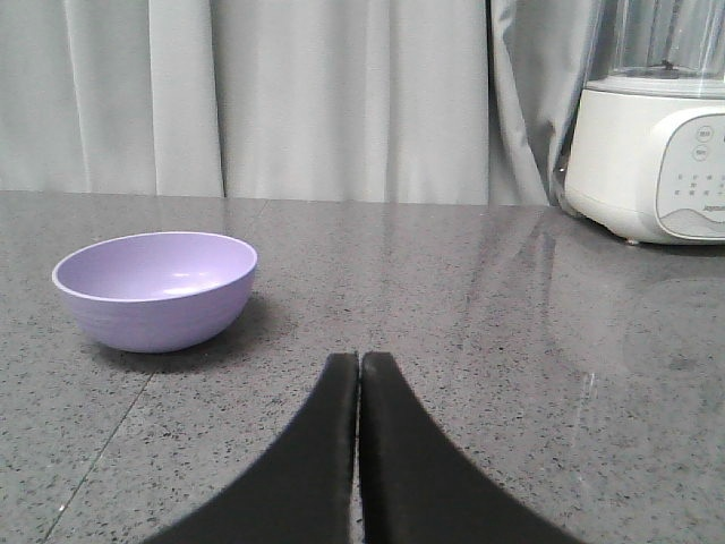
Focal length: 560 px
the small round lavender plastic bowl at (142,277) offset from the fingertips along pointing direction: 31 centimeters
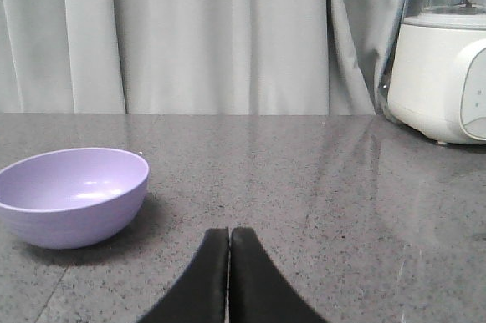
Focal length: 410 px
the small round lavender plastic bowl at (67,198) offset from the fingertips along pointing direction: 27 centimeters
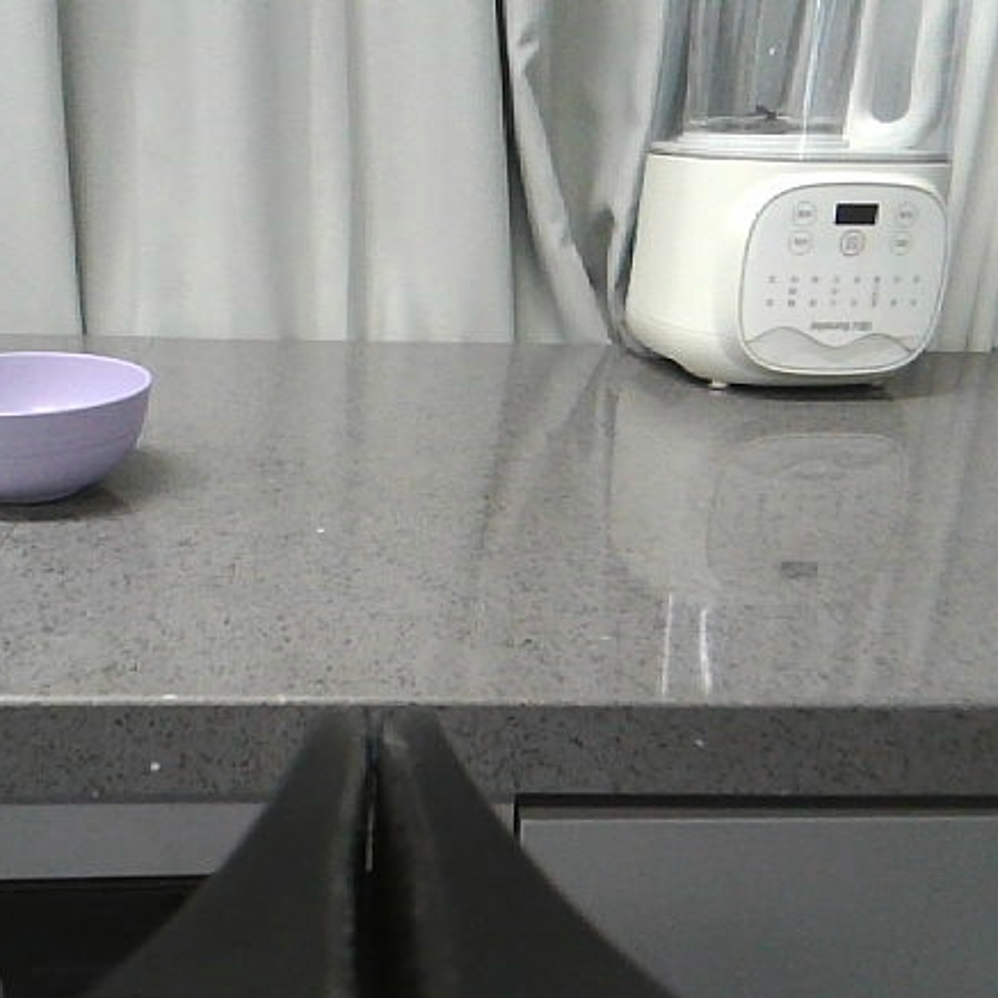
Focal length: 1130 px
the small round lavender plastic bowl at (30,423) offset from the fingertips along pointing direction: 41 centimeters
